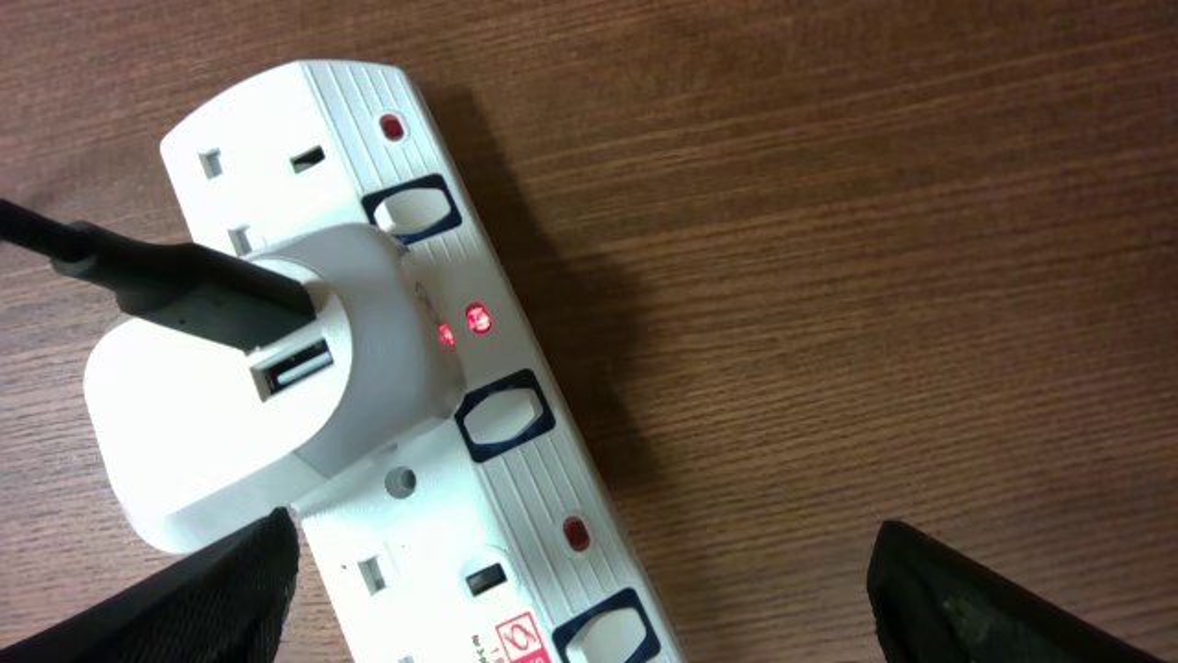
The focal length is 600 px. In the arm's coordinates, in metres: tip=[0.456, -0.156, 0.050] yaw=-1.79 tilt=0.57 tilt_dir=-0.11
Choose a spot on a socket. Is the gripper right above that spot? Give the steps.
Socket: pixel (516, 461)
Where the gripper would land: (595, 509)
Gap right in the image ~ -0.018 m
Gap up in the image ~ 0.010 m
Image right, in the arm's axes = (cos(yaw), sin(yaw)) = (cos(-1.79), sin(-1.79)) = (-0.217, -0.976)
Image up, in the arm's axes = (-sin(yaw), cos(yaw)) = (0.976, -0.217)
Move = gap right * image right + gap up * image up = -0.018 * (-0.217, -0.976) + 0.010 * (0.976, -0.217) = (0.014, 0.015) m
New position = tip + move = (0.456, -0.156) + (0.014, 0.015) = (0.470, -0.141) m
Distance to move = sqrt(0.014**2 + 0.015**2) = 0.021 m
Lined up (within 0.02 m)? 0.021 >= 0.02, so no
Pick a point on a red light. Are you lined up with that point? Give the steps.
Red light: pixel (479, 317)
Where the gripper would land: (595, 509)
Gap right in the image ~ -0.027 m
Gap up in the image ~ 0.043 m
Image right, in the arm's axes = (cos(yaw), sin(yaw)) = (cos(-1.79), sin(-1.79)) = (-0.217, -0.976)
Image up, in the arm's axes = (-sin(yaw), cos(yaw)) = (0.976, -0.217)
Move = gap right * image right + gap up * image up = -0.027 * (-0.217, -0.976) + 0.043 * (0.976, -0.217) = (0.048, 0.017) m
New position = tip + move = (0.456, -0.156) + (0.048, 0.017) = (0.504, -0.139) m
Distance to move = sqrt(0.048**2 + 0.017**2) = 0.051 m
Lined up (within 0.02 m)? 0.051 >= 0.02, so no
